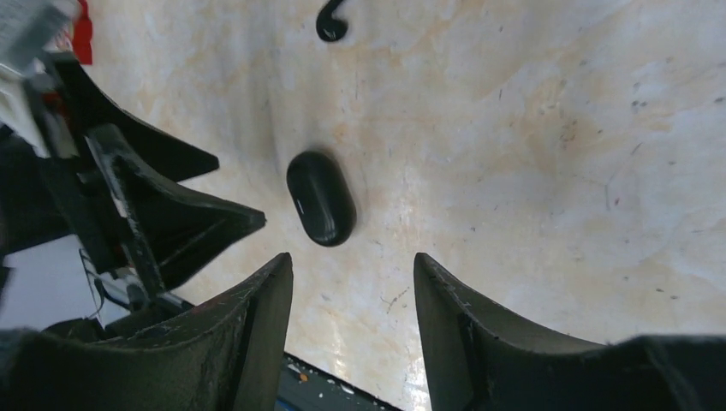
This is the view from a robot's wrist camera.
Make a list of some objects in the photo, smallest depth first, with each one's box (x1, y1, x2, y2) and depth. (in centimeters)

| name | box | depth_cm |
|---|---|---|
| black curved object | [316, 0, 348, 42] | 21.2 |
| black oblong object | [287, 151, 356, 247] | 24.1 |

